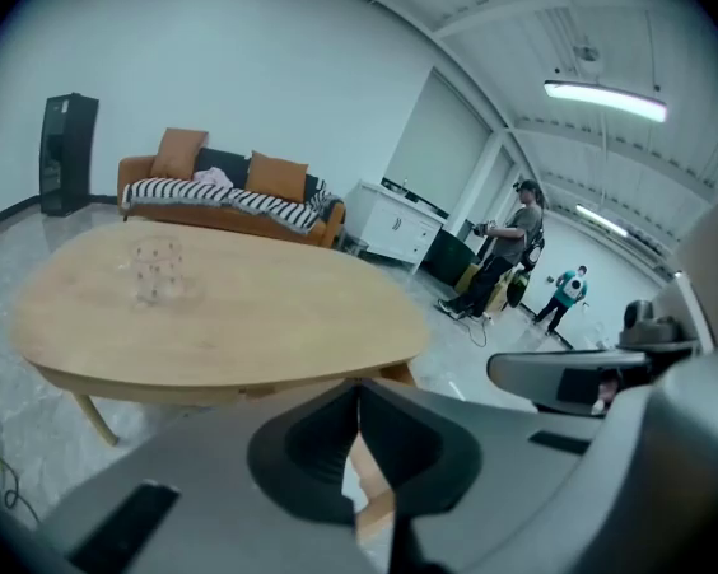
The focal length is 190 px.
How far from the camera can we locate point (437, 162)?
2.35 m

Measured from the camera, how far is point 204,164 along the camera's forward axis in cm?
122.1

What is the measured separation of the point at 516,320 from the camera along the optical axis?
290.6cm

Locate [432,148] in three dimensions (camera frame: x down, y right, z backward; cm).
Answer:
(-189.9, 99.8, -218.7)

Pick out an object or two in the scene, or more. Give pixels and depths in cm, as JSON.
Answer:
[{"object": "orange sofa", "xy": [234, 217], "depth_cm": 114.4}]

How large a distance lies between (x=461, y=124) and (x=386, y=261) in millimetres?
2367

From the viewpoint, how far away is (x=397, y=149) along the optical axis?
6.758 feet

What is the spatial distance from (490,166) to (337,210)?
2.98 metres

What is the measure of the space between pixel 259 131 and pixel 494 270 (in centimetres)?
262.5

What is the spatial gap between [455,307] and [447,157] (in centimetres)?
218.9

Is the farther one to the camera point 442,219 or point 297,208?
point 442,219

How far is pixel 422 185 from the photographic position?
2.49m

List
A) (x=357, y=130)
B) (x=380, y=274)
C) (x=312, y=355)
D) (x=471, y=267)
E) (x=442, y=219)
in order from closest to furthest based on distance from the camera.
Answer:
(x=312, y=355) → (x=380, y=274) → (x=357, y=130) → (x=442, y=219) → (x=471, y=267)

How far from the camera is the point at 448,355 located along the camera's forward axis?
1251 millimetres

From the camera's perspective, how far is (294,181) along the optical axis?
1.56m

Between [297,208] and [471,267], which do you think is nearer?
[297,208]

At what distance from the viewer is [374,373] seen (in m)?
0.45

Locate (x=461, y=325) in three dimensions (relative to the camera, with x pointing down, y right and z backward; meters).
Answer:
(0.383, 1.018, -1.760)
